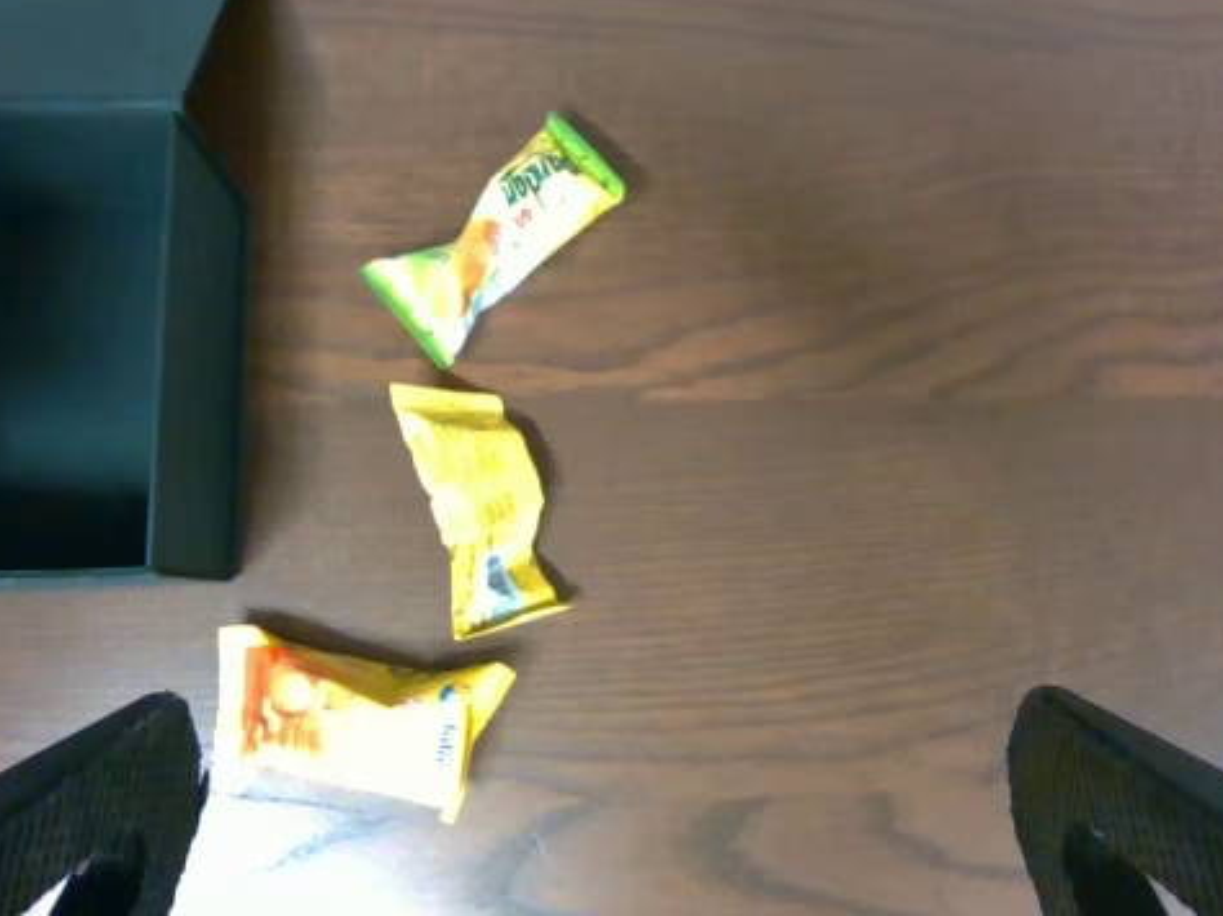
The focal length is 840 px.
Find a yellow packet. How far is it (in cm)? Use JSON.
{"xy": [354, 723], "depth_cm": 33.0}
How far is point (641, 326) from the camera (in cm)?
40.2
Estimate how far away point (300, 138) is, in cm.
40.8
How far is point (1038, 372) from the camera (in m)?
0.412
